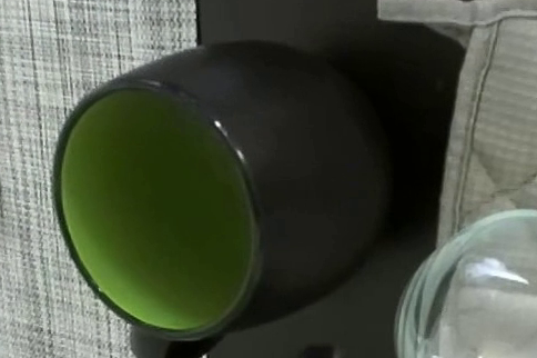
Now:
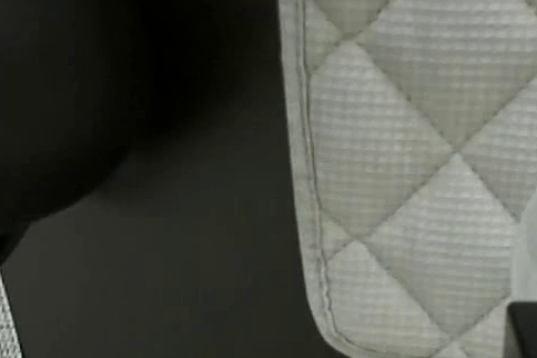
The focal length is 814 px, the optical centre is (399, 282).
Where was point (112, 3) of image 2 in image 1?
[375, 142]
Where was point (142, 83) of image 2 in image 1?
[384, 211]
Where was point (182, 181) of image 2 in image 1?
[391, 291]
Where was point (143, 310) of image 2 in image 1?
out of view
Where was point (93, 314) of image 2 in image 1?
out of view
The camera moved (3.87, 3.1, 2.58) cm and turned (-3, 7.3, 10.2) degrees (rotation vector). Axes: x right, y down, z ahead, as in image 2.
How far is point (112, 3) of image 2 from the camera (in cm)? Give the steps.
In image 1: (375, 142)
Lens distortion: small
With the camera's turn undone = (375, 142) rotated by (3, -7.3, -10.2) degrees = (241, 112)
Shift in x = 241 − 112 = 129 px
Pixels from centre = 241 − 399 = -158 px
Depth = (focal length × move right − pixels from centre × move ahead) / shift = (814 × 3.87 − (-158) × 2.58) / 129 = (3150.18 − (-407.64)) / 129 = 3557.82 / 129 = 27.6 cm
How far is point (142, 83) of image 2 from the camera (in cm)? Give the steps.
In image 1: (384, 211)
Lens distortion: small
With the camera's turn undone = (384, 211) rotated by (3, -7.3, -10.2) degrees = (263, 180)
Shift in x = 263 − 142 = 121 px
Pixels from centre = 263 − 399 = -136 px
Depth = (focal length × move right − pixels from centre × move ahead) / shift = (814 × 3.87 − (-136) × 2.58) / 121 = (3150.18 − (-350.88)) / 121 = 3501.06 / 121 = 28.9 cm
